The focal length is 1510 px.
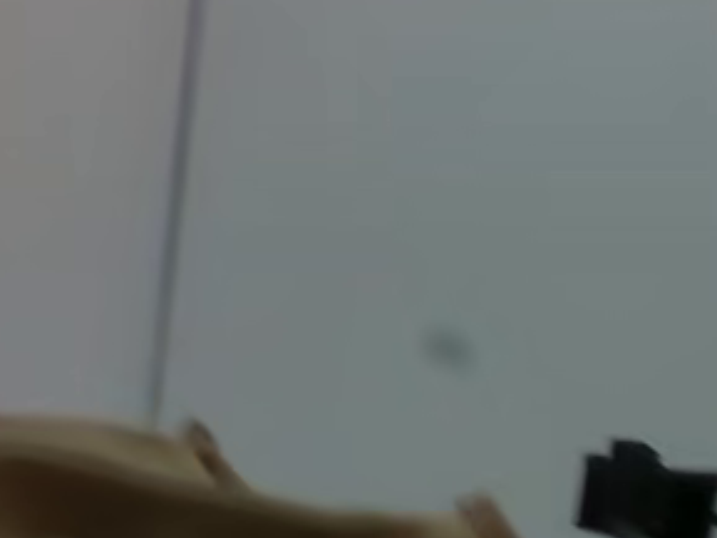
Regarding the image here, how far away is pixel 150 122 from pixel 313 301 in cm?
15.8

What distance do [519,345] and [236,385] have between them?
203mm

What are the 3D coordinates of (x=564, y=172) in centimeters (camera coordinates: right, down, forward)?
(13.0, -6.1, 95.9)

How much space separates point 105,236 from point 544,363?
287 millimetres

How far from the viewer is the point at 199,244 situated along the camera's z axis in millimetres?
1055

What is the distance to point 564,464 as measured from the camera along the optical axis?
94.0 cm

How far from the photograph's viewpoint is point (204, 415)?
1039 millimetres

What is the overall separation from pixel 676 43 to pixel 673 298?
15.6 centimetres

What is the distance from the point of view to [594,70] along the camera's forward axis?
3.146ft

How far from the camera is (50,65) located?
87.9 cm

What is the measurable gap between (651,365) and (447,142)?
7.81 inches

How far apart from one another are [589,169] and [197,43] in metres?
0.290

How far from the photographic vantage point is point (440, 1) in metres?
1.005

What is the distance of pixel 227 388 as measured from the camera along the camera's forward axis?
1036 mm

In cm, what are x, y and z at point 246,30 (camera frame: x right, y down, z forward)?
(-7.6, -16.3, 105.8)

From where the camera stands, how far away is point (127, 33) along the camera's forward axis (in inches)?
37.83

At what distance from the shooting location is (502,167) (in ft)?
3.202

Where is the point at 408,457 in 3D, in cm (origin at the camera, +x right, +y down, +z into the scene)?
(3.2, 12.3, 98.1)
